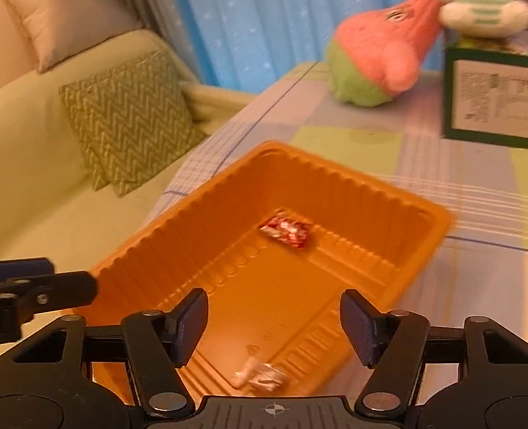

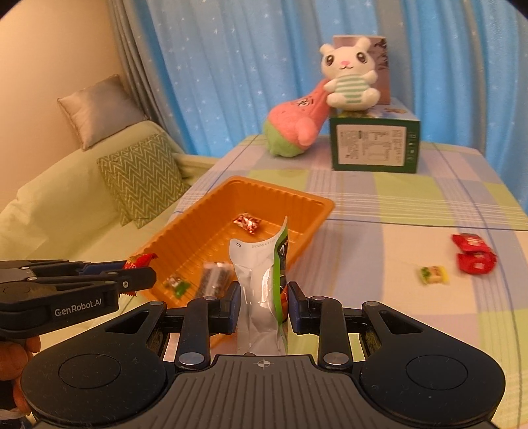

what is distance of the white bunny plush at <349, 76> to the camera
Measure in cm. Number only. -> 43.1
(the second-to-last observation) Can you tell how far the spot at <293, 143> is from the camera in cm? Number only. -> 49.1
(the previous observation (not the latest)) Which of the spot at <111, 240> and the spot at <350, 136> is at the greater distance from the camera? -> spot at <111, 240>
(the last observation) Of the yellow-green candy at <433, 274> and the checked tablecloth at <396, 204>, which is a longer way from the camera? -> checked tablecloth
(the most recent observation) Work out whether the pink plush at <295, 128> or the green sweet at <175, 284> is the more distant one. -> pink plush
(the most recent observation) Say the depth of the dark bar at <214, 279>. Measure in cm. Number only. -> 33.4
